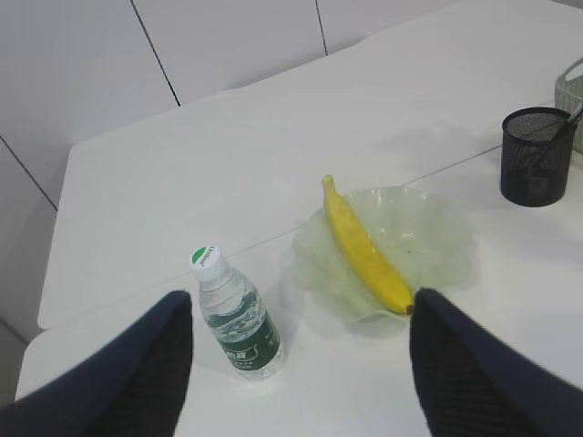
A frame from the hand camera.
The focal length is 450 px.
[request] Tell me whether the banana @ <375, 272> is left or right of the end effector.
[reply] right
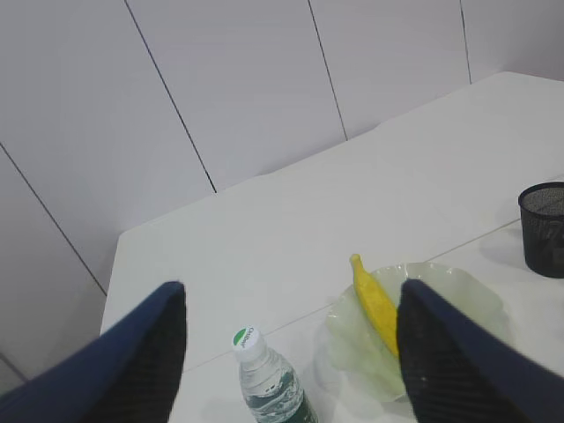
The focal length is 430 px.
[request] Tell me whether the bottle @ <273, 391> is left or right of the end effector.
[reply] left
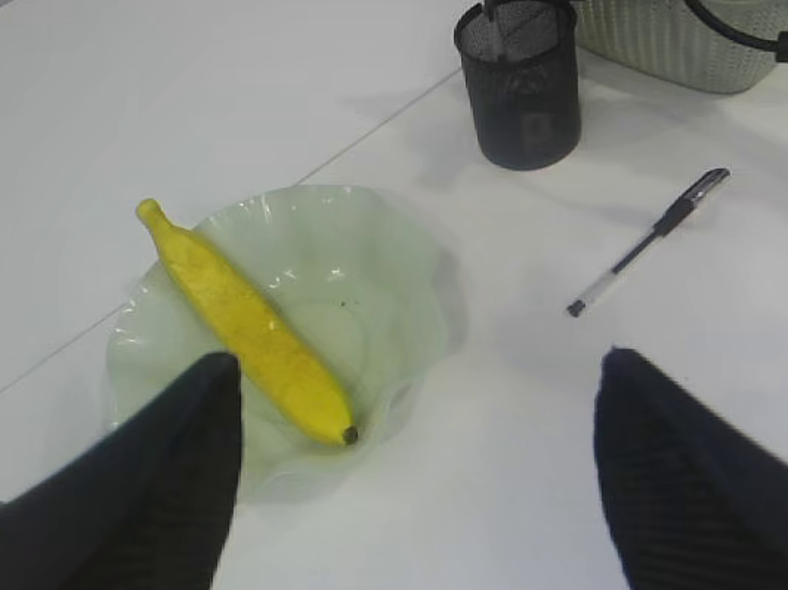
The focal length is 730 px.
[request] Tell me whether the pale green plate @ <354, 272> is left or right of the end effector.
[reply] left
